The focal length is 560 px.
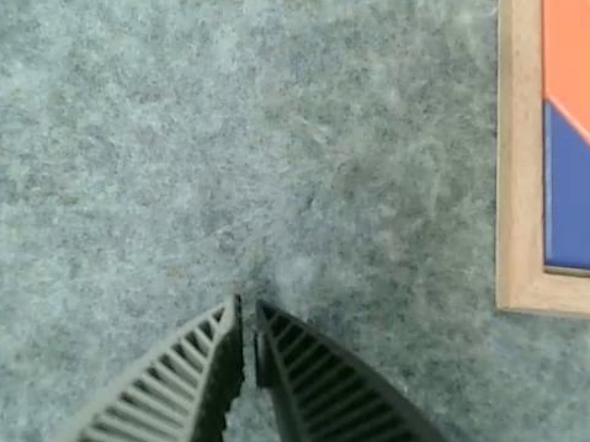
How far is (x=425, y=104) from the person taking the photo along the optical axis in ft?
0.578

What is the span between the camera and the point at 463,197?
0.168 meters

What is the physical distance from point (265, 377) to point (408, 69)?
110 millimetres

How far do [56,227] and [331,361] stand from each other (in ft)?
0.305

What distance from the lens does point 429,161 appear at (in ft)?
0.560

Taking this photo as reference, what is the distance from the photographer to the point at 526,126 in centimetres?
17.0

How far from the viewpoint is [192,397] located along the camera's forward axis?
9.6cm

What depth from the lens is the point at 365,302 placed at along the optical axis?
15.8 centimetres

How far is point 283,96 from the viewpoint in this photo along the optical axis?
6.84 inches

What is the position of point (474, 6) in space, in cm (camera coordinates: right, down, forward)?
(5.9, -7.0, 18.7)

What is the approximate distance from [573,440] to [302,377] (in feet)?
0.295

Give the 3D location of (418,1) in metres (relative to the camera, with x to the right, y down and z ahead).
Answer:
(0.040, -0.072, 0.186)

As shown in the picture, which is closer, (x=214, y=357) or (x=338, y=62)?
(x=214, y=357)

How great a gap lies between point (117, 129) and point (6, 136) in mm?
31

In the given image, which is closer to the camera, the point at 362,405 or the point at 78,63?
the point at 362,405

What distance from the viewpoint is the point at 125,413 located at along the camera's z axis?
9.0 centimetres

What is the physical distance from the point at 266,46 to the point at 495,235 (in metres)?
0.091

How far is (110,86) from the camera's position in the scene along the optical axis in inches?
6.72

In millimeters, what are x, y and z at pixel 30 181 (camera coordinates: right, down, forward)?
(-76, -11, 161)

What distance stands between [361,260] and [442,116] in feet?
0.174
